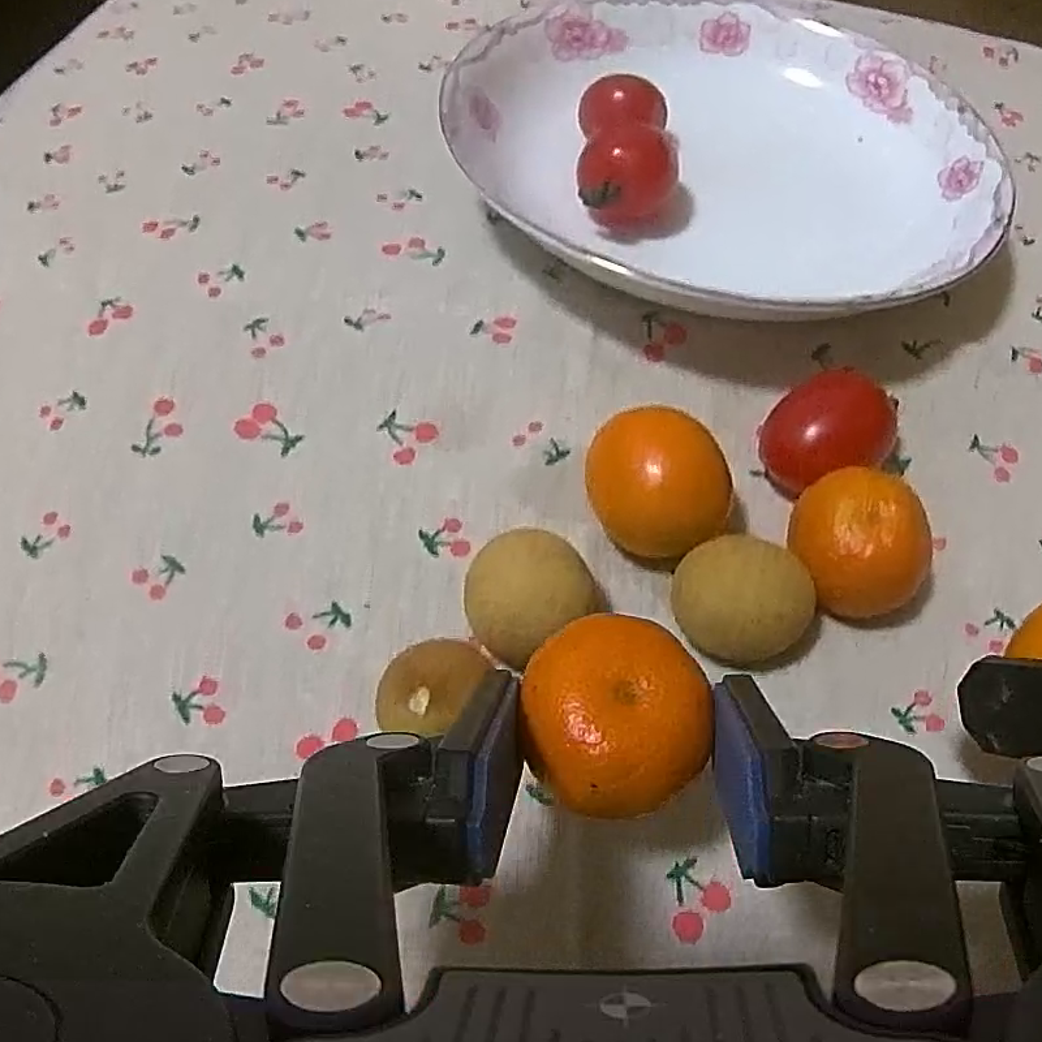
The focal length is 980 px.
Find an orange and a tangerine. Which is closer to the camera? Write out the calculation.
Orange: pixel (615, 702), depth ≈ 14.7 cm
Tangerine: pixel (659, 485), depth ≈ 21.4 cm
Compare the depths: 14.7 < 21.4
Closer: orange
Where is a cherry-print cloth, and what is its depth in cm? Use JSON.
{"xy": [159, 421], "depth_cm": 23.8}
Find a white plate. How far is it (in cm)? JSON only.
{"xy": [839, 180], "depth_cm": 32.8}
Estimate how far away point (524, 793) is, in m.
0.19
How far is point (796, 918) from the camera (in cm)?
18.3
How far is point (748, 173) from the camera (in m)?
0.33
